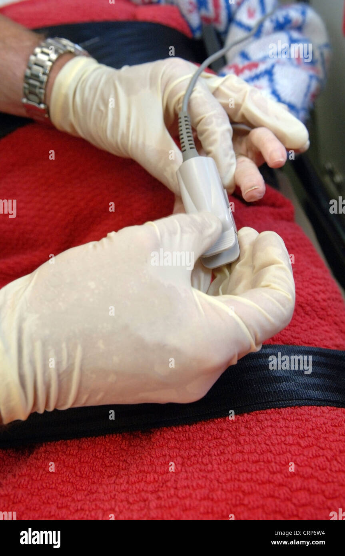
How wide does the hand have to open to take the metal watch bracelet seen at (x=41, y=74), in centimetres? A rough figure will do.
Close to 2 centimetres.

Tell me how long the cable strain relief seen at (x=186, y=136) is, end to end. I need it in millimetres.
Probably 32 millimetres.

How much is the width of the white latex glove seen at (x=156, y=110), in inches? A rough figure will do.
That'd be about 3 inches.

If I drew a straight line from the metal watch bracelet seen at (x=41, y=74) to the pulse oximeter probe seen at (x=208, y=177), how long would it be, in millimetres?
They're about 182 millimetres apart.

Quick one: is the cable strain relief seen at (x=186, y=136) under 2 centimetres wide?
Yes

